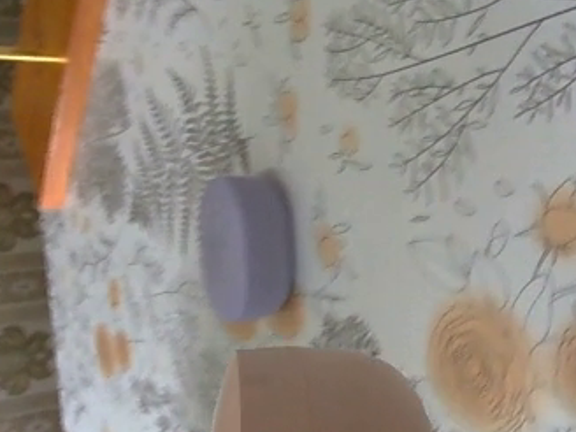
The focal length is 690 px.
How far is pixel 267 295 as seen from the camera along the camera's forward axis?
0.270 meters

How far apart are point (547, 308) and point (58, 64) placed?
0.399m

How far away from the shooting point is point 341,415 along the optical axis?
76mm

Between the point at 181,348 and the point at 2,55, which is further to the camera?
the point at 2,55

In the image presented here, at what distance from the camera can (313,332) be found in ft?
0.891

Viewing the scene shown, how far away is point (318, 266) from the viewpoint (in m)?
0.264

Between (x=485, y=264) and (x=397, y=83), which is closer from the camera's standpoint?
(x=485, y=264)

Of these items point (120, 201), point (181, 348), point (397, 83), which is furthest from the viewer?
point (120, 201)

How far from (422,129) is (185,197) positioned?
0.178 metres

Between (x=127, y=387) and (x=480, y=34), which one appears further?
(x=127, y=387)

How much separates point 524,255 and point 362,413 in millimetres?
120

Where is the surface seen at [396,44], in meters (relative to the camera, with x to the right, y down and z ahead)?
(0.034, -0.054, 0.218)

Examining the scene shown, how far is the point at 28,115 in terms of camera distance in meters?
0.556

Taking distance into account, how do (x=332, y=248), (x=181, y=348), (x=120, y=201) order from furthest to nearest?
(x=120, y=201) > (x=181, y=348) > (x=332, y=248)

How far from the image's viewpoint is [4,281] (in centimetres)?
68.3

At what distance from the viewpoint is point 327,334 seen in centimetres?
26.3

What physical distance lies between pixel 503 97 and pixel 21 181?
604 millimetres

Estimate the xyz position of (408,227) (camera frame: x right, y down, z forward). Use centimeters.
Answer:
(3.9, 0.4, 22.0)

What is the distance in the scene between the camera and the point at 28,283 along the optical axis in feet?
2.278

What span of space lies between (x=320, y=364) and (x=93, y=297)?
456mm

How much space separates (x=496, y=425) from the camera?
0.195 metres

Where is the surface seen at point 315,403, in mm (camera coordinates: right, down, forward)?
(3, 21, 76)
